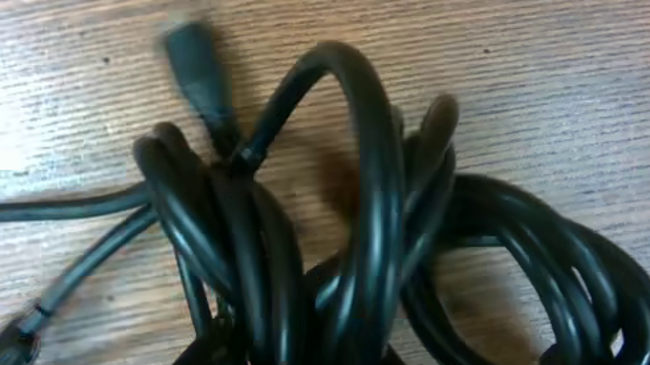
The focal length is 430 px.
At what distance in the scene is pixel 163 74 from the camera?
0.432ft

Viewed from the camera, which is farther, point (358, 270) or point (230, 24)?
point (230, 24)

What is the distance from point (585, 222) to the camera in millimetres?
158

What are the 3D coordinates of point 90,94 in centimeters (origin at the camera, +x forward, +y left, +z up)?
(12.9, 7.3, 2.7)

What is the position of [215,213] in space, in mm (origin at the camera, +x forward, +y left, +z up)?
(91, 24, -7)

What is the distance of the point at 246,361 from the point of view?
8.1 centimetres

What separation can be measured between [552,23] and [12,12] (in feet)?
0.566

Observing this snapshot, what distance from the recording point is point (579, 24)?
0.486ft

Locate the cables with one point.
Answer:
(356, 242)

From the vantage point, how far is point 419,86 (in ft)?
0.471

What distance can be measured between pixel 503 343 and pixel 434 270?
3.9 cm

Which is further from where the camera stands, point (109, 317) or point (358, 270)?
point (109, 317)

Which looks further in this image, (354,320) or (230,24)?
(230,24)

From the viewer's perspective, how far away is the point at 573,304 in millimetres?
111

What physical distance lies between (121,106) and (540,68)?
0.138m

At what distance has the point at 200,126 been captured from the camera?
13.5 centimetres

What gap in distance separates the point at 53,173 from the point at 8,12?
5.0 centimetres

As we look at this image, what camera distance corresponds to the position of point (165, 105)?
0.436 feet
